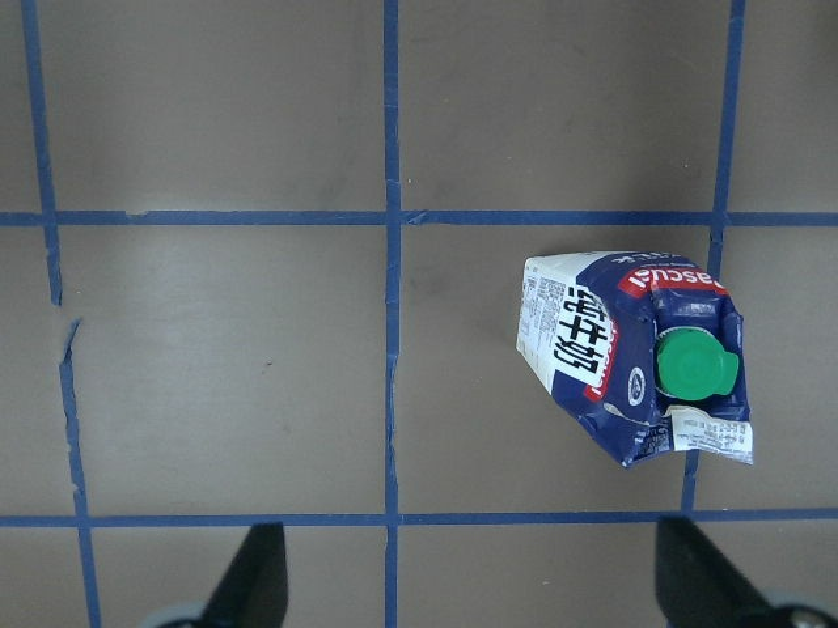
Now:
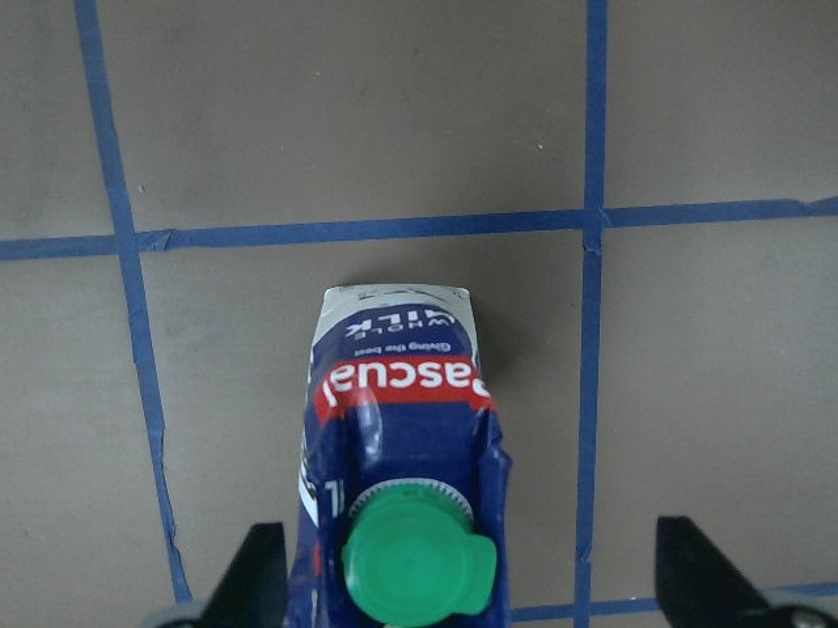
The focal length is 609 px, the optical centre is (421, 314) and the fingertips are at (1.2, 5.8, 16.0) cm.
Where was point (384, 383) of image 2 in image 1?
[667, 279]
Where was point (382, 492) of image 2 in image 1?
[674, 331]
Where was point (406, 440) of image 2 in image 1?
[685, 306]
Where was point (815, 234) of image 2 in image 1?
out of view
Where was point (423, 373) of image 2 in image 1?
[686, 276]
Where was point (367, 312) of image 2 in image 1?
[618, 254]
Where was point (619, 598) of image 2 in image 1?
[714, 509]
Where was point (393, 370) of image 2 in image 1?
[669, 273]
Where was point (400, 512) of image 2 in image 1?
[688, 338]
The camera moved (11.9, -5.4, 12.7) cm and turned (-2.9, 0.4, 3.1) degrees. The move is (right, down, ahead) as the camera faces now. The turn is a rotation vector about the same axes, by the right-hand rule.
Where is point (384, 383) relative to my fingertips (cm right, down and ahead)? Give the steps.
Same point in image 1: (667, 279)
Lens distortion: small
Without the rotation = (667, 279) rotated by (2.9, -0.4, -3.1) degrees = (660, 235)
Parallax in x = 660 - 384 = 276 px
Pixels from centre = 660 - 421 = 239 px
Depth = (focal length · move right - pixels from centre · move ahead) / parallax = (609 · 11.9 - 239 · 12.7) / 276 = (7247.1 - 3035.3) / 276 = 4211.8 / 276 = 15.3 cm
Right of the camera = (x - centre x) · depth / focal length = (384 - 421) · 15.3 / 609 = -0.9 cm
Down from the camera = (y - centre y) · depth / focal length = (383 - 314) · 15.3 / 609 = 1.7 cm
Offset = (right, down, depth) - fingertips = (-0.9, 1.7, 15.3) - (1.2, 5.8, 16.0) = (-2.1, -4.1, -0.7) cm
Between the fingers? no
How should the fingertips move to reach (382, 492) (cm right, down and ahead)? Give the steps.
Same point in image 1: (674, 331)
Lens distortion: small
Without the rotation = (674, 331) rotated by (2.9, -0.4, -3.1) degrees = (669, 287)
Parallax in x = 669 - 382 = 287 px
Pixels from centre = 669 - 421 = 248 px
Depth = (focal length · move right - pixels from centre · move ahead) / parallax = (609 · 11.9 - 248 · 12.7) / 287 = (7247.1 - 3149.6) / 287 = 4097.5 / 287 = 14.3 cm
Right of the camera = (x - centre x) · depth / focal length = (382 - 421) · 14.3 / 609 = -0.9 cm
Down from the camera = (y - centre y) · depth / focal length = (492 - 314) · 14.3 / 609 = 4.2 cm
Offset = (right, down, depth) - fingertips = (-0.9, 4.2, 14.3) - (1.2, 5.8, 16.0) = (-2.1, -1.6, -1.7) cm
Between the fingers? maybe
